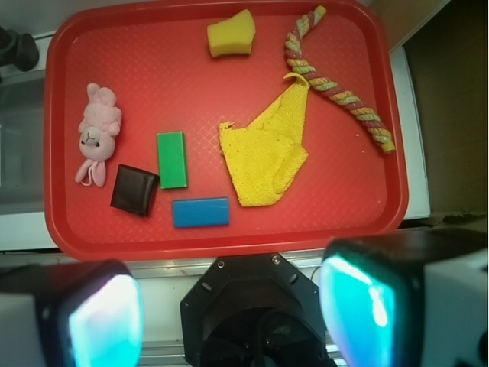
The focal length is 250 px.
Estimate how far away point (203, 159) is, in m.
0.303
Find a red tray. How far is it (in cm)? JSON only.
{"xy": [76, 230], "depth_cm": 29.6}
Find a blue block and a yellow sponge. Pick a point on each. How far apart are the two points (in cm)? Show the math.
Blue block: pixel (200, 212), depth ≈ 28.8 cm
Yellow sponge: pixel (231, 37), depth ≈ 29.1 cm
Difference in the image plane ≈ 20.9 cm
Depth difference = 29.1 − 28.8 = 0.3 cm
Distance = √(difference in the image plane² + depth difference²) = √(20.9² + 0.3²) = 20.9 cm
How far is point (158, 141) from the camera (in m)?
0.291
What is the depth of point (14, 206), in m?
0.304
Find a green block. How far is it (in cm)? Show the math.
Location: (172, 159)
Opposite edges: (170, 132), (174, 188)
Apparent size = √((174 − 170)² + (188 − 132)²) = 56 px
Physical size ≈ 6.5 cm
Depth = focal length × physical size / apparent size = 250 × 6.5 / 56 = 29.0 cm
